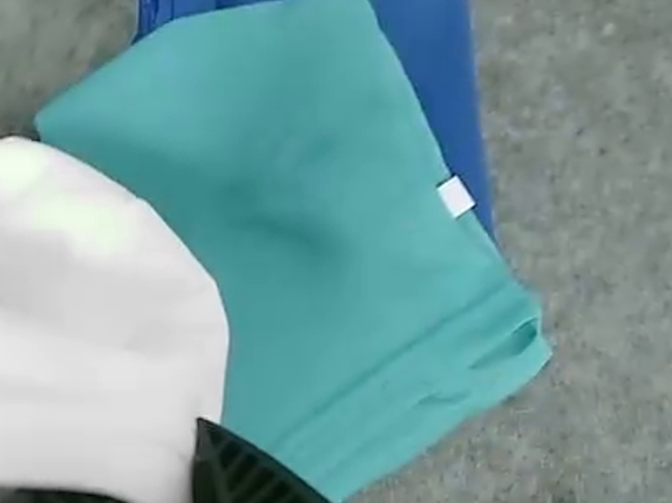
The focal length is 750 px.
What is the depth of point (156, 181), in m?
0.251
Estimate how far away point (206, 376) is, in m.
0.145
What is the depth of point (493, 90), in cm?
33.7
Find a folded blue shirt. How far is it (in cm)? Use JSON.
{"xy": [418, 15], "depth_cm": 30.3}
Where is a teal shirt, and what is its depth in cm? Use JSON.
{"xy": [334, 248], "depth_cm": 26.4}
